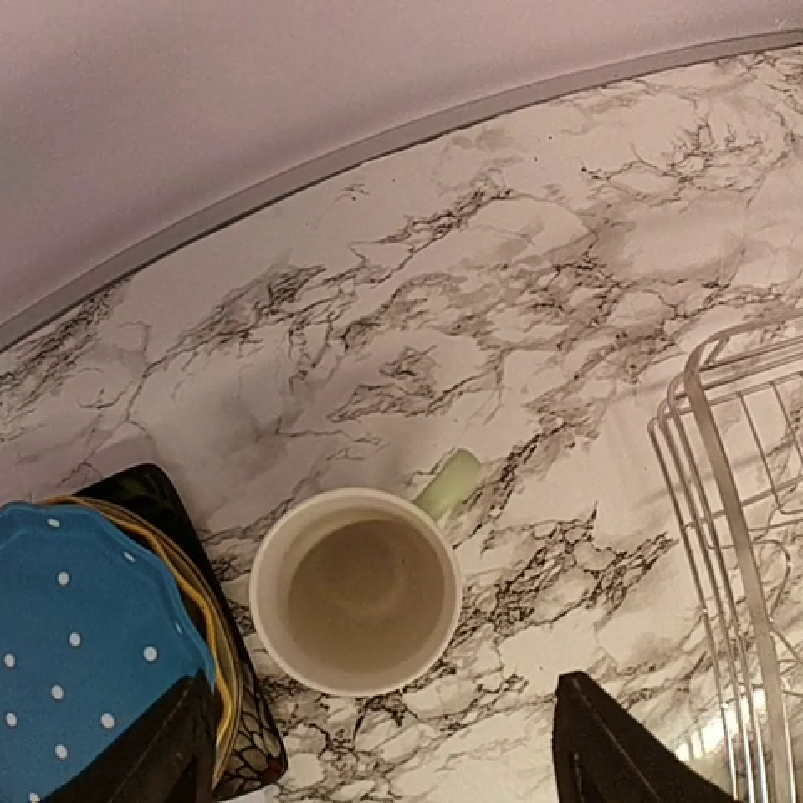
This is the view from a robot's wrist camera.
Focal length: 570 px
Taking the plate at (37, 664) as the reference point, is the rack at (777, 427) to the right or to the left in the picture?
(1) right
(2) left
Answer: (1) right
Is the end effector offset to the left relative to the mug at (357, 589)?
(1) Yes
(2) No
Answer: (2) No
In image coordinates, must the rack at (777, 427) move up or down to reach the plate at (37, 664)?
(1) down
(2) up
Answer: (1) down
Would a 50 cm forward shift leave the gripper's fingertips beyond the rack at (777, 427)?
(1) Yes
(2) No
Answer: (1) Yes
